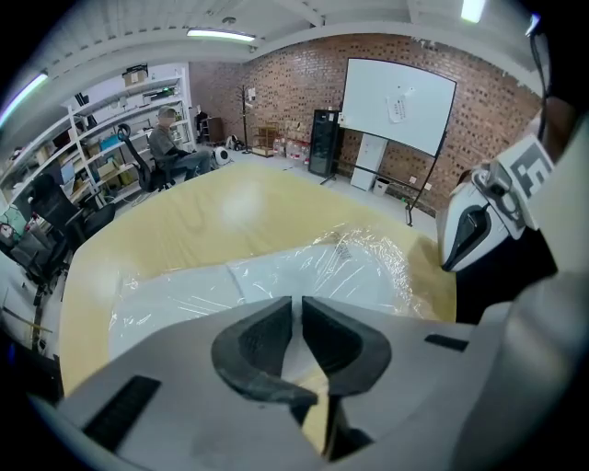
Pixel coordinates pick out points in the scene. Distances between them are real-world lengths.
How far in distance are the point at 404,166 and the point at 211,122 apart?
549.0 cm

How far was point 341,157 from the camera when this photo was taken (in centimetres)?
221.6

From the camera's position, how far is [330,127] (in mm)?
1693

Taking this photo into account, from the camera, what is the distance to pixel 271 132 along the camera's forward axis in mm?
2767

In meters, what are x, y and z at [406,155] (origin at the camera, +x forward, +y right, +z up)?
(1.527, 1.608, 1.082)

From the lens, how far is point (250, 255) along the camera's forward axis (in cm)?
16.4

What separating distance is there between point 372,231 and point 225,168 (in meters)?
0.415

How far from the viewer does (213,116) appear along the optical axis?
3.884 metres

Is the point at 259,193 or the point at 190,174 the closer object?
the point at 259,193

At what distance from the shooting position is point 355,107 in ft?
3.896

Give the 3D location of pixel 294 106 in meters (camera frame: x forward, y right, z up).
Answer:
(2.183, -0.007, 2.432)

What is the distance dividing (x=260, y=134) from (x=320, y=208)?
11.774 ft

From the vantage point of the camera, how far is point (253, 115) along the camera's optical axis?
112.93 inches

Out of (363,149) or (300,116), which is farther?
(300,116)

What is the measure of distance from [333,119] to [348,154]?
2.237ft

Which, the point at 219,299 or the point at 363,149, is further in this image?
the point at 363,149

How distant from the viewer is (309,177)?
2.179 metres
